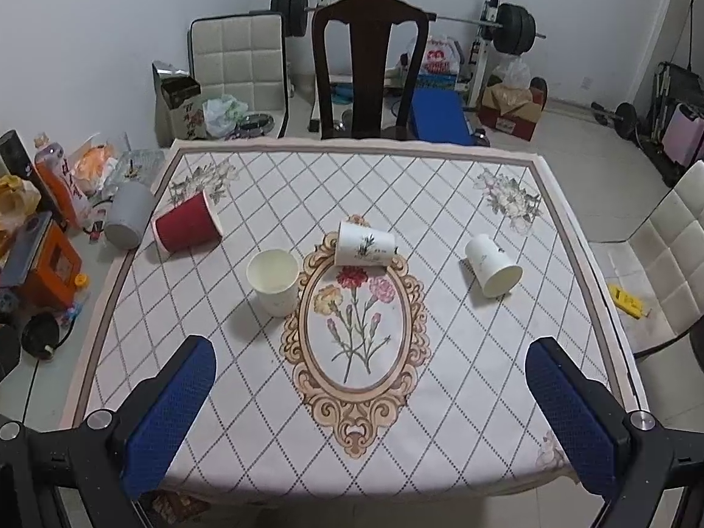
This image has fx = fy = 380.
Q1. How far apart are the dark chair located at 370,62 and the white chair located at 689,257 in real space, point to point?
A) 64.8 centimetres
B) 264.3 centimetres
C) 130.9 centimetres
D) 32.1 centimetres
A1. C

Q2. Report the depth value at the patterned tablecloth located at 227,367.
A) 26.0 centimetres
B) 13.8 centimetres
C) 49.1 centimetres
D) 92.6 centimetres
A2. C

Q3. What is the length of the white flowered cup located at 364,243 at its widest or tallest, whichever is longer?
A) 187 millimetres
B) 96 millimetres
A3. B

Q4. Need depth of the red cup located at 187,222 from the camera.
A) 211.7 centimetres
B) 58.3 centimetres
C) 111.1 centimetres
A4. B

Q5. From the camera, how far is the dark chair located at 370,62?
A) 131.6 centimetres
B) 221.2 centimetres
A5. A

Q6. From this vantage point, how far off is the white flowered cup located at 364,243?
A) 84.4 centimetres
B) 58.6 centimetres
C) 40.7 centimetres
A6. B

